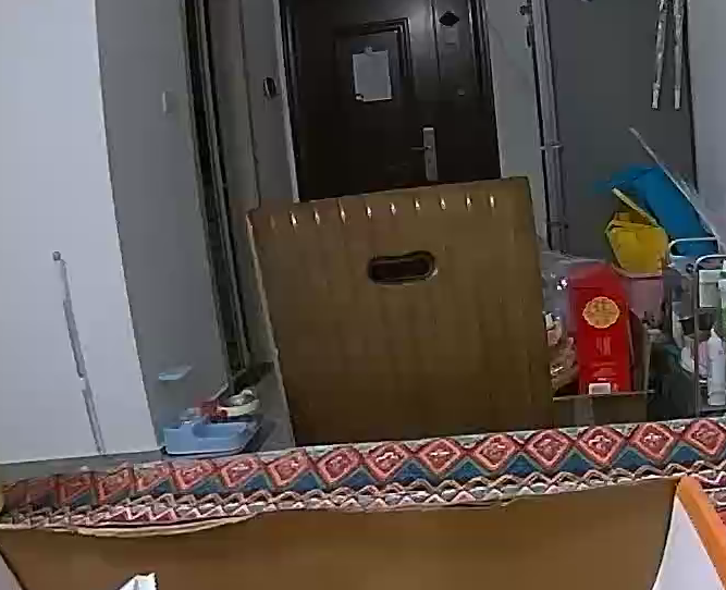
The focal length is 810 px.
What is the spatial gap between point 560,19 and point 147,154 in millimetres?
1590

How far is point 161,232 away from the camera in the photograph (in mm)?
3094

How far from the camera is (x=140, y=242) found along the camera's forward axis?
2.909 m

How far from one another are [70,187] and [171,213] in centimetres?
55.0

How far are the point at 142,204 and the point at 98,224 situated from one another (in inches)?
9.72

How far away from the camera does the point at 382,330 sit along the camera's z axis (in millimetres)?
1101

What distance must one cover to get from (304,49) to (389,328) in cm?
399.3

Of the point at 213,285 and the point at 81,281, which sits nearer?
the point at 81,281

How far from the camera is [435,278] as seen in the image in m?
1.112

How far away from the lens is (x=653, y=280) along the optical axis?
2.133m

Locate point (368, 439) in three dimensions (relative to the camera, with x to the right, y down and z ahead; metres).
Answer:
(0.007, 0.197, 1.102)

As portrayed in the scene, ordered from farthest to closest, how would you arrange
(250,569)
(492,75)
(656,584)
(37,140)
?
1. (492,75)
2. (37,140)
3. (250,569)
4. (656,584)

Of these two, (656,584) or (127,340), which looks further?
(127,340)

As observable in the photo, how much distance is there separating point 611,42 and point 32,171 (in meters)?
2.102

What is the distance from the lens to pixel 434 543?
0.318 metres

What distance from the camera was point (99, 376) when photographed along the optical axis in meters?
2.831

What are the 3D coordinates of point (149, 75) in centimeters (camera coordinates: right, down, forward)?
(-85.0, -88.3, 305.7)

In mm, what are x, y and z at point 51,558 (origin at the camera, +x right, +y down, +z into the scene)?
(-151, 117, 351)

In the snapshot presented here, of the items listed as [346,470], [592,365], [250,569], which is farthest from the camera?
[592,365]

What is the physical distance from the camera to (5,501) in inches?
23.35

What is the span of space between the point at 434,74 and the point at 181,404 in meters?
2.578

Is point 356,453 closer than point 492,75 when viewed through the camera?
Yes

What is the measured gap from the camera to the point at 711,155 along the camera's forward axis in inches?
99.04
